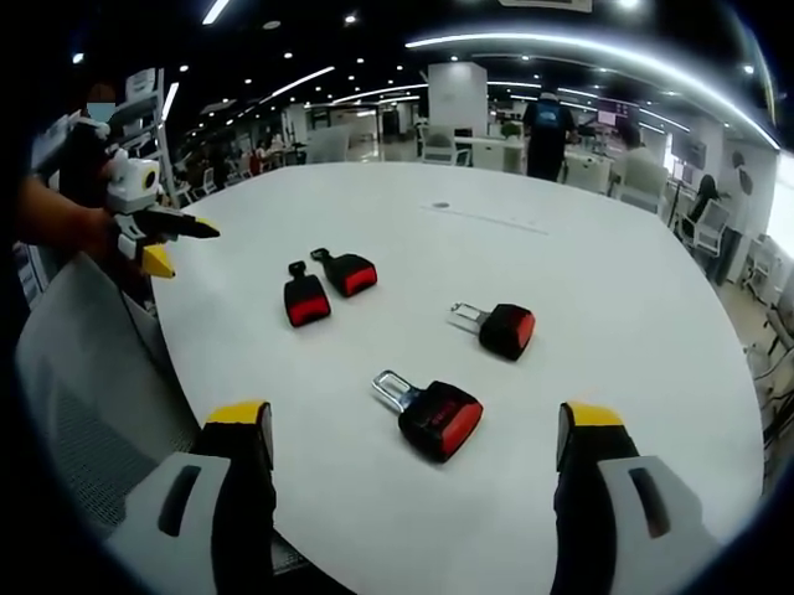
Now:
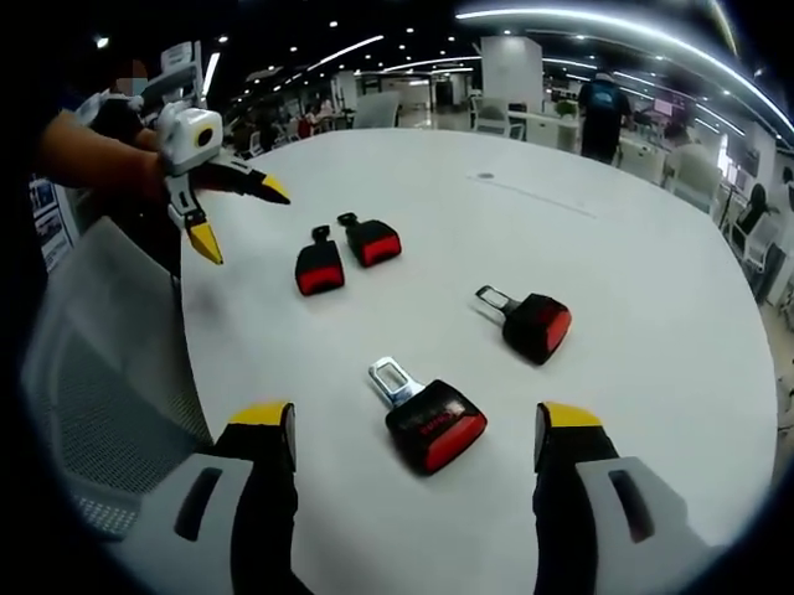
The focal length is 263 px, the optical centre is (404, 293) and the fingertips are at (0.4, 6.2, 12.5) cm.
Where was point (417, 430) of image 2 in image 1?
[429, 424]
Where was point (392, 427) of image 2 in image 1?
[404, 425]
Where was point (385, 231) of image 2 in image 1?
[361, 263]
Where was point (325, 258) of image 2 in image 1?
[310, 291]
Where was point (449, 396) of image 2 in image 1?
[450, 392]
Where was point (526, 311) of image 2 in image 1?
[496, 319]
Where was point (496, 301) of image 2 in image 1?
[470, 315]
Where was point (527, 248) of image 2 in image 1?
[488, 267]
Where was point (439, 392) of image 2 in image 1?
[441, 390]
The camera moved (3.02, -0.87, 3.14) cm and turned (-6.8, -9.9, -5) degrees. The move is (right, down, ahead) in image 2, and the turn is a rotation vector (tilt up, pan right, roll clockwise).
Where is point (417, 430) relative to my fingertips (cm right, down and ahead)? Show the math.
In image 1: (429, 424)
Lens distortion: small
Without the rotation = (429, 424) rotated by (6.8, 9.9, 5) degrees = (463, 394)
Parallax in x = 463 - 417 = 46 px
Pixels from centre = 463 - 404 = 59 px
Depth = (focal length × move right - pixels from centre × move ahead) / parallax = (263 × 3.02 - 59 × 3.14) / 46 = (794.26 - 185.26) / 46 = 609 / 46 = 13.2 cm
Right of the camera ≈ 0.7 cm
Down from the camera ≈ 7.6 cm
Offset = (right, down, depth) - fingertips = (0.7, 7.6, 13.2) - (0.4, 6.2, 12.5) = (0.3, 1.4, 0.7) cm
Between the fingers? maybe
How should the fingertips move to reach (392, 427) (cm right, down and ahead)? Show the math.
In image 1: (404, 425)
Lens distortion: small
Without the rotation = (404, 425) rotated by (6.8, 9.9, 5) degrees = (439, 391)
Parallax in x = 439 - 392 = 47 px
Pixels from centre = 439 - 404 = 35 px
Depth = (focal length × move right - pixels from centre × move ahead) / parallax = (263 × 3.02 - 35 × 3.14) / 47 = (794.26 - 109.9) / 47 = 684.36 / 47 = 14.6 cm
Right of the camera ≈ -0.7 cm
Down from the camera ≈ 8.2 cm
Offset = (right, down, depth) - fingertips = (-0.7, 8.2, 14.6) - (0.4, 6.2, 12.5) = (-1.1, 2.0, 2.1) cm
Between the fingers? no
